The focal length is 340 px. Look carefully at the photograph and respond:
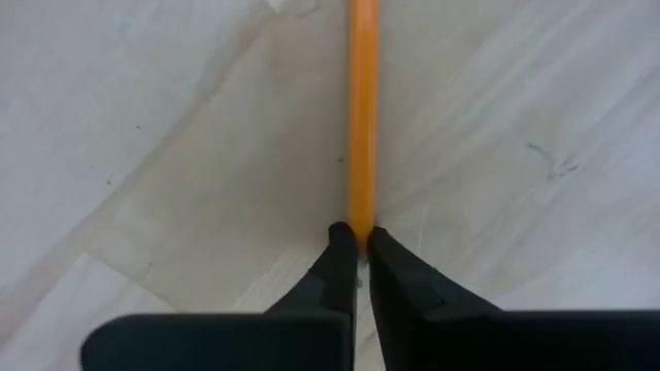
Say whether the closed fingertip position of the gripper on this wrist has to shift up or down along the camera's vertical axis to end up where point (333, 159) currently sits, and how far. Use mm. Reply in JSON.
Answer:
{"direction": "up", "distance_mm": 27}

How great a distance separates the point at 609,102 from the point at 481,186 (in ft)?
0.131

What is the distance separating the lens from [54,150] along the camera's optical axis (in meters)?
0.084

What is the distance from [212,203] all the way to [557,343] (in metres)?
0.081

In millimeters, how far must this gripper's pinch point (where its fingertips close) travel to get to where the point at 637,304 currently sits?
101

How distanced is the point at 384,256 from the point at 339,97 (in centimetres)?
4.1

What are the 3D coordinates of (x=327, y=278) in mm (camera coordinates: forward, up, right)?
(71, -19, -1)

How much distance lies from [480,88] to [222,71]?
0.212 ft

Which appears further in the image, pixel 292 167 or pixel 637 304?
pixel 637 304

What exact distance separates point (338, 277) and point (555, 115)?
7.2cm

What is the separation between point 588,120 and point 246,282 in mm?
108

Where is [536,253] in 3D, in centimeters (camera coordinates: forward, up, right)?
(10.6, -2.1, 6.5)

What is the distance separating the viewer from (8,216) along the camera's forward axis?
0.292ft

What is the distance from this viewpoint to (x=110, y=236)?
0.093 m

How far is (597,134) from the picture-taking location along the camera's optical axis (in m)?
0.092

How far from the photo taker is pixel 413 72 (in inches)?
3.24

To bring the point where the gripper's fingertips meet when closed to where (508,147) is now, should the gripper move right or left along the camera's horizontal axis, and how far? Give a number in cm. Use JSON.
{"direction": "right", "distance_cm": 3.8}

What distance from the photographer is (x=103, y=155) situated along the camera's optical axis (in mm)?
85

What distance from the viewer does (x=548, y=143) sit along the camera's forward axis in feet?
0.301

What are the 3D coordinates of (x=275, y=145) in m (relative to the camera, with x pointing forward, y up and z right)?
(0.087, 0.011, -0.015)

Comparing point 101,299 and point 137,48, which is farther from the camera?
point 101,299

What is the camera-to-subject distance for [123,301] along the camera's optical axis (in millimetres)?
101

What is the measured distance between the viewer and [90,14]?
0.074 metres

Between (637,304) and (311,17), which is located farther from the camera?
(637,304)

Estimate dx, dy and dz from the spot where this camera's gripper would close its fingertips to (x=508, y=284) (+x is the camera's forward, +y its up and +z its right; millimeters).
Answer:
(0, -13, 48)
